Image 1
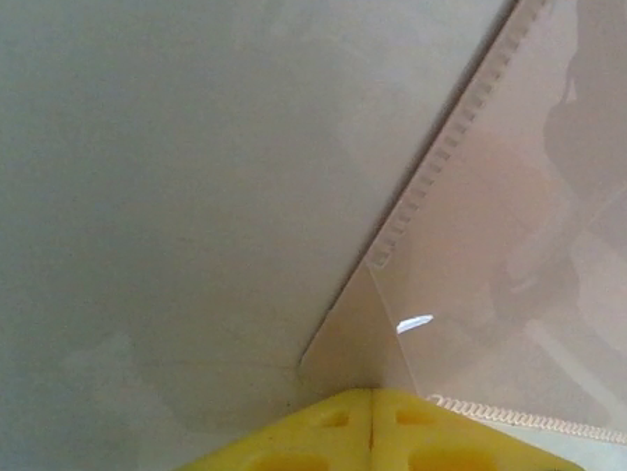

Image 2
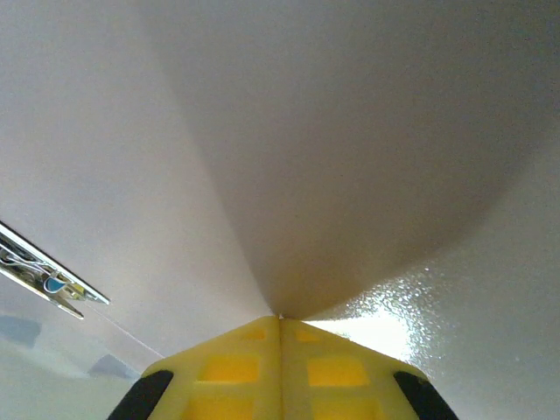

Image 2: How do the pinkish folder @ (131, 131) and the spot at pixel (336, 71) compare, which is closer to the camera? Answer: The spot at pixel (336, 71).
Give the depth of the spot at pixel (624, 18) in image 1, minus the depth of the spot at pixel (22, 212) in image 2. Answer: -5.5 centimetres.
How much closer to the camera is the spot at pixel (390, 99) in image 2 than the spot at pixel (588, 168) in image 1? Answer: 3.6 centimetres.
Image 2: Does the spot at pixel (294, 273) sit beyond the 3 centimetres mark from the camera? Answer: Yes.
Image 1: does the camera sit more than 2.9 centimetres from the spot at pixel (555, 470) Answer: Yes.
